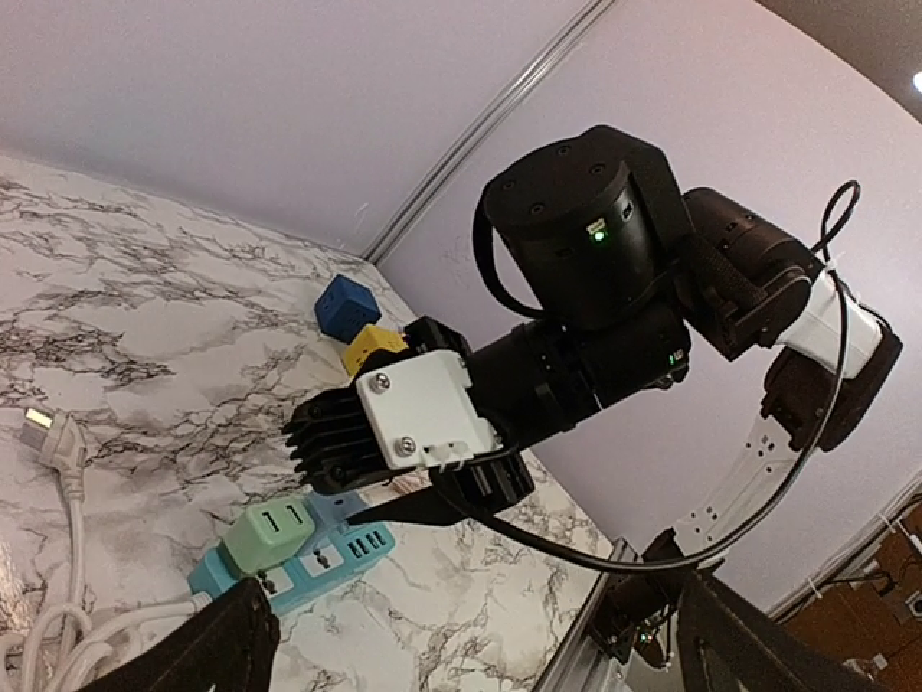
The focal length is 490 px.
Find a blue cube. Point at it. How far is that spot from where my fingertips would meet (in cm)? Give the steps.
Where the fingertips would meet: pixel (475, 609), depth ≈ 9.3 cm
Blue cube: pixel (347, 306), depth ≈ 58.5 cm
Ahead = object depth − fingertip depth = 58.5 − 9.3 = 49.2 cm
Right of the fingertips ≈ -15.2 cm
Down from the fingertips ≈ -11.4 cm
Distance = √(ahead² + right² + down²) = √(49.2² + (-15.2)² + (-11.4)²) = 52.7 cm
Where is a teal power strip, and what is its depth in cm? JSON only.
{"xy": [340, 551], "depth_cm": 30.8}
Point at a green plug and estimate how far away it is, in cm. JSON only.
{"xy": [270, 532], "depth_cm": 22.5}
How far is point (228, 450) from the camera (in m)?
0.340
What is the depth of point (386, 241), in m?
0.969
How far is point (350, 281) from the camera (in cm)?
62.0
